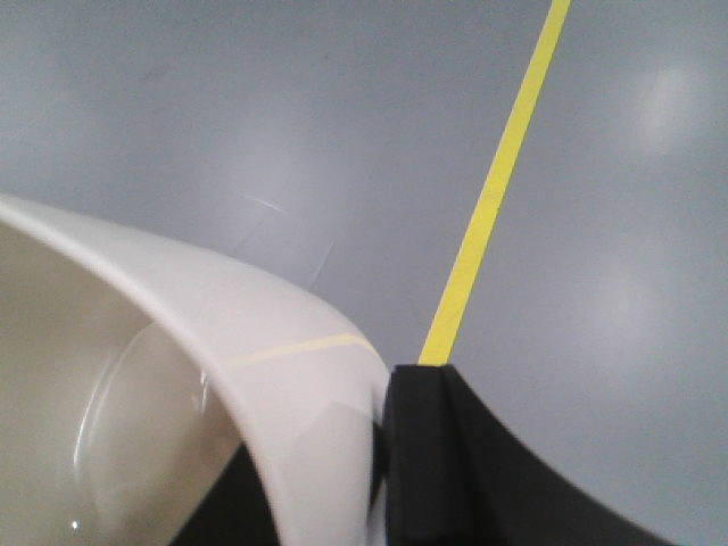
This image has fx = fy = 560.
The distance from the camera to the white bin at 238,320 is 9.5 centimeters.
The distance from the camera to the spot at 438,258 is 129.9 centimeters.
The distance from the camera to the spot at 646,164 is 141.0 centimeters.
The distance from the camera to the spot at 242,41 is 180.8 centimeters.
The distance from the camera to the spot at 377,478 is 10.4 centimeters.
